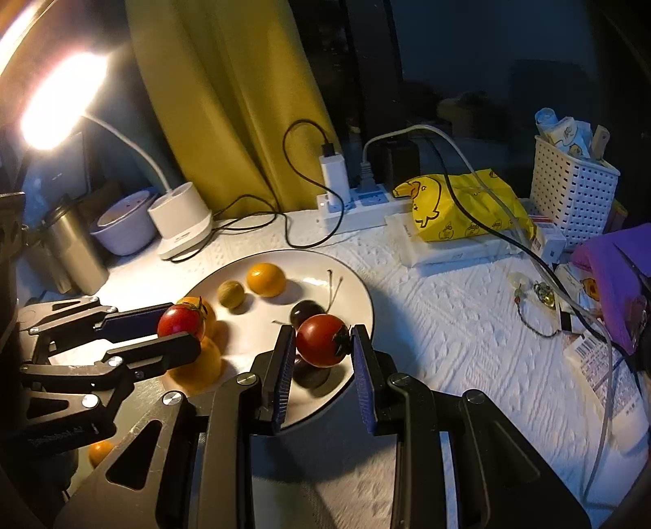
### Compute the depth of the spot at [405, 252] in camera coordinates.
about 233 mm

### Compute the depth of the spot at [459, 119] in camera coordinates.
about 329 mm

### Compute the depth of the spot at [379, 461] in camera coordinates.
about 113 mm

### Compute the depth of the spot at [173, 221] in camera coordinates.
about 347 mm

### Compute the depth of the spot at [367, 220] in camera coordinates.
about 294 mm

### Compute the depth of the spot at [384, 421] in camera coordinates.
about 64 mm

